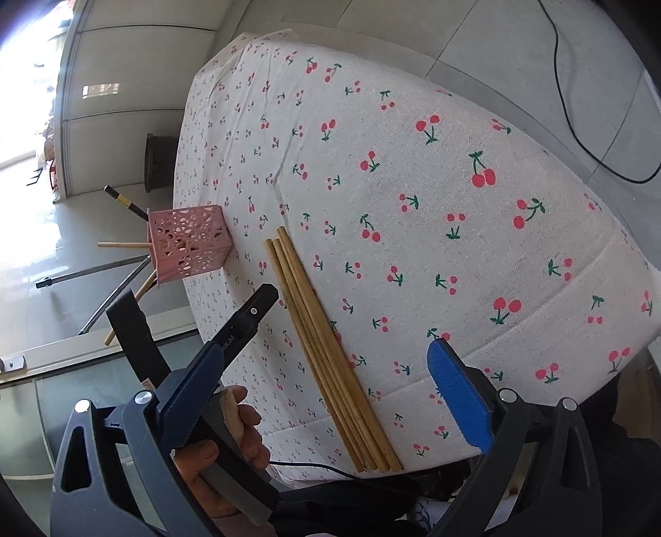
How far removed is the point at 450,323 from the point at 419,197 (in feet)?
0.229

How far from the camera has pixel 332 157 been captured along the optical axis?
0.526 feet

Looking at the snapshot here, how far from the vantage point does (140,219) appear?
2.871 ft

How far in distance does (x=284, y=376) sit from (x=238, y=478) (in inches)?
5.67

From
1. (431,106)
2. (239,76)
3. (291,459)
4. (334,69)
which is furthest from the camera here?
(291,459)

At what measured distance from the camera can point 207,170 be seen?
1.039ft

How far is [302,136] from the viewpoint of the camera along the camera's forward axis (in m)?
0.177

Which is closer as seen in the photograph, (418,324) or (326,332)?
(418,324)

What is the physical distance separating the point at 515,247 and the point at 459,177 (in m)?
0.043

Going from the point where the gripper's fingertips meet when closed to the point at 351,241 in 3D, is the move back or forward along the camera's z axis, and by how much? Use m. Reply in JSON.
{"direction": "forward", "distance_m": 0.036}

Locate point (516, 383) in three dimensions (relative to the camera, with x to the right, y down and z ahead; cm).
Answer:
(10.1, 5.9, 9.8)

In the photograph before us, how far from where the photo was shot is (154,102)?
2.392ft

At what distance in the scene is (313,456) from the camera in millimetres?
285

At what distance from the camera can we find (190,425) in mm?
72

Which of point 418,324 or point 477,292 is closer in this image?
point 477,292

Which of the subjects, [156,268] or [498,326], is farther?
[156,268]

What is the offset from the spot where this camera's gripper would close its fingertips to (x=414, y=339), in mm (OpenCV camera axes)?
(52, 4, 15)

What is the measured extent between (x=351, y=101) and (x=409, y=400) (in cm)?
20.4

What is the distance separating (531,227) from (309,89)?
17.6cm

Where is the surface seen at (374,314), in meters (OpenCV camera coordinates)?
(0.032, 0.027, 0.164)

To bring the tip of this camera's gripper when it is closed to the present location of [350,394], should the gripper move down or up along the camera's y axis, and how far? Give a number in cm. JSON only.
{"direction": "down", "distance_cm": 6.1}

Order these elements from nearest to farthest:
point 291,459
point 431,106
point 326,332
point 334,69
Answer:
point 431,106, point 334,69, point 326,332, point 291,459

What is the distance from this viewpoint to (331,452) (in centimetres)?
24.8

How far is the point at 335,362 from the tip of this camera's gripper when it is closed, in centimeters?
7.4

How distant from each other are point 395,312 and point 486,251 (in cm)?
6.7

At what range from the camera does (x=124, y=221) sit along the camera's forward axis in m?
0.828

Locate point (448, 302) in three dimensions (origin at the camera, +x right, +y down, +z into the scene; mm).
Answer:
(65, 16, 124)
